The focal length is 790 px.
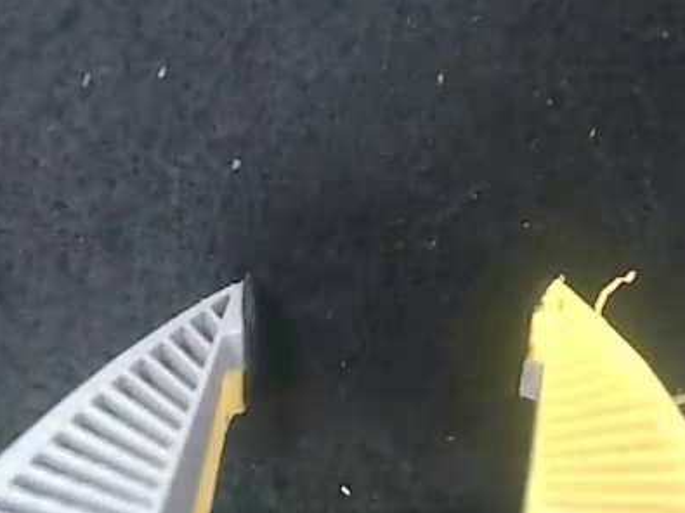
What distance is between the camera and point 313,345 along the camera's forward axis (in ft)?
0.423

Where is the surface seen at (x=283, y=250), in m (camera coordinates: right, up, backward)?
(-0.009, 0.001, -0.125)

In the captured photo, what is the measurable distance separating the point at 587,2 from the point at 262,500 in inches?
3.77

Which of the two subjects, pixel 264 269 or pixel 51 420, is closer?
pixel 51 420

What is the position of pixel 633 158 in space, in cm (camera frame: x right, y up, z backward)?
(4.8, 1.6, -12.9)

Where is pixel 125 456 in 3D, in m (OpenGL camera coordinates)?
(-0.024, -0.022, -0.088)

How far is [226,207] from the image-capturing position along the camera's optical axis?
122mm

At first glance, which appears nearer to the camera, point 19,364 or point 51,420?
point 51,420

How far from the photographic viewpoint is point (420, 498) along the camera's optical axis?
0.450 ft

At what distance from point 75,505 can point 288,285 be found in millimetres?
52

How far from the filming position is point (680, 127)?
129 mm

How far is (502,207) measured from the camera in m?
0.128

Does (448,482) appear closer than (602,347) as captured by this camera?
No

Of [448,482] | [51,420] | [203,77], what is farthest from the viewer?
[448,482]

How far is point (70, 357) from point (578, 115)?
8.9 centimetres

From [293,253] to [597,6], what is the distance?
62 mm

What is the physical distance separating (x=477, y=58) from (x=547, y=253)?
34 mm

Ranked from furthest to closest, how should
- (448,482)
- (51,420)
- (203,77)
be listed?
(448,482)
(203,77)
(51,420)

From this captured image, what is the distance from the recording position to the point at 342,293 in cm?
12.8

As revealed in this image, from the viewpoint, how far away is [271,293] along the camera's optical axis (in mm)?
126

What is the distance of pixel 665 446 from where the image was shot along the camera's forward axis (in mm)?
94

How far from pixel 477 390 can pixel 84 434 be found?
0.223 ft

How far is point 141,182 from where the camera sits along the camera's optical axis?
0.392 ft
